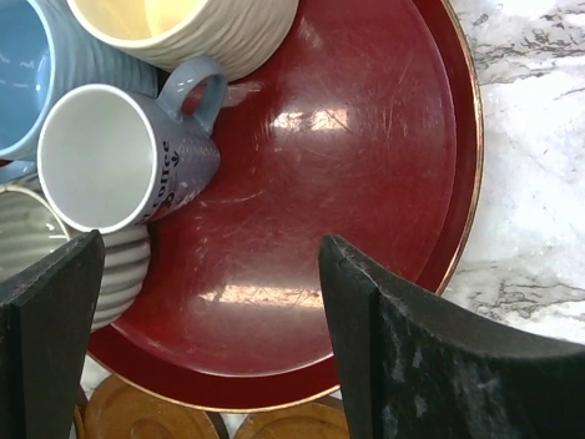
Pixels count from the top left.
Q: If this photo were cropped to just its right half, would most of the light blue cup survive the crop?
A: no
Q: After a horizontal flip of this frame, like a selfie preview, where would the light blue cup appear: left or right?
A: right
